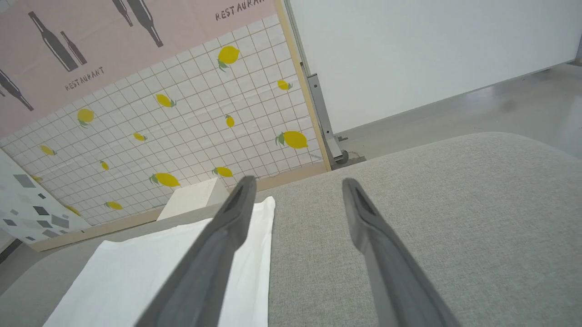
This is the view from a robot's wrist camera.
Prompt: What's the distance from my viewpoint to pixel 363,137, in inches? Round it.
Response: I'd say 43 in.

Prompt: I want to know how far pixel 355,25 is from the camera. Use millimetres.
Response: The depth is 824 mm.

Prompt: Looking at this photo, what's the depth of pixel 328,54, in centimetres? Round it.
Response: It's about 88 cm away.

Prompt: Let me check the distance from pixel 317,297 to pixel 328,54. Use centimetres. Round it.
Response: That's roughly 87 cm.

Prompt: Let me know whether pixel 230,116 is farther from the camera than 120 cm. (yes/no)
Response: No

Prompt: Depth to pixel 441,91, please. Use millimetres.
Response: Estimated at 961 mm.

